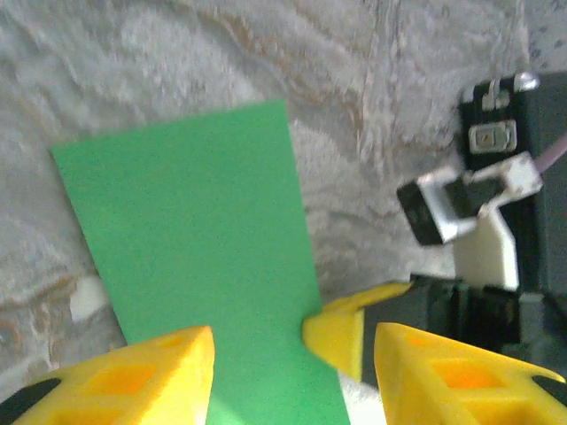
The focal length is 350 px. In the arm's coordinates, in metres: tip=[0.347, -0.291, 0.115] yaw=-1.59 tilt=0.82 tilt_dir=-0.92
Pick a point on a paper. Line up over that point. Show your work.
Paper: at (195, 248)
Going straight down, the gripper lands at: (164, 289)
Gap right in the picture ≈ 0.016 m
Gap up in the picture ≈ 0.019 m
Picture right, in the arm's axes = (cos(yaw), sin(yaw)) = (cos(-1.59), sin(-1.59)) = (-0.019, -1.000)
Picture up, in the arm's axes = (-sin(yaw), cos(yaw)) = (1.000, -0.019)
Move = gap right × picture right + gap up × picture up = 0.016 × (-0.019, -1.000) + 0.019 × (1.000, -0.019) = (0.019, -0.016) m
New position = tip + move = (0.347, -0.291) + (0.019, -0.016) = (0.366, -0.307) m
Distance to move = √(0.019² + (-0.016)²) = 0.025 m
Lined up before the move (within 0.02 m)? 0.025 ≥ 0.02, so no
